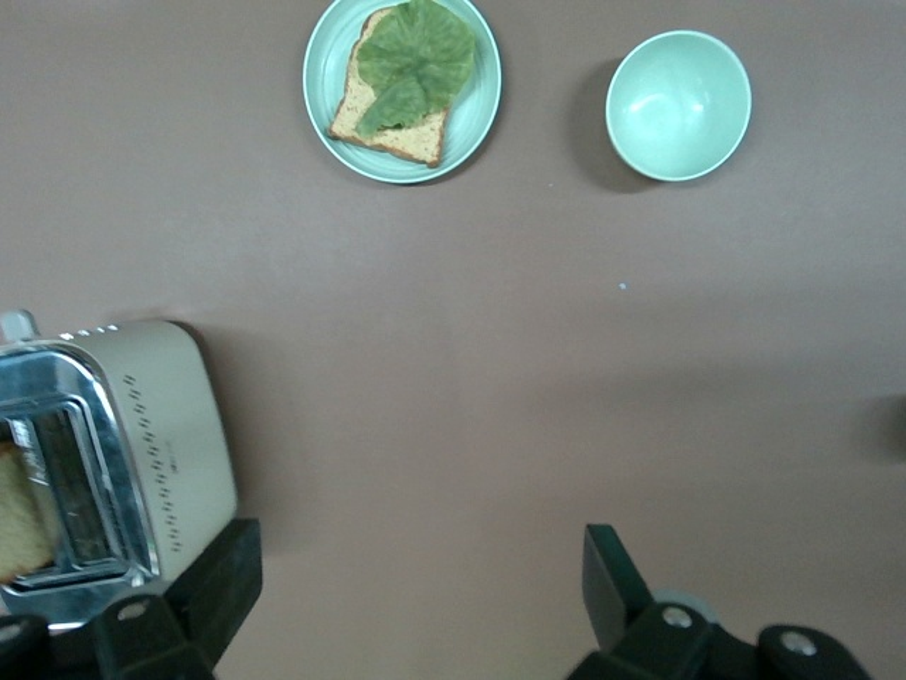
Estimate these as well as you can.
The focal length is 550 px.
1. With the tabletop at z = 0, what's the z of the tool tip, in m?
0.449 meters.
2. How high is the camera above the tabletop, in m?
0.602 meters.
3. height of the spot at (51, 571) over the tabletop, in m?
0.172 meters.
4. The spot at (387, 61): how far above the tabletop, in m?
0.031 meters.
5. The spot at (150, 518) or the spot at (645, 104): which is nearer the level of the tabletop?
The spot at (645, 104).
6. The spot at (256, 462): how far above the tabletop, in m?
0.000 meters.
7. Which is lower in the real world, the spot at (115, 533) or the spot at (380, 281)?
The spot at (380, 281).
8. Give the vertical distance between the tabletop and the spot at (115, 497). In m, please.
0.175 meters.
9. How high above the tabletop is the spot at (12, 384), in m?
0.178 meters.
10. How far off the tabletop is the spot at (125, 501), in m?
0.175 meters.
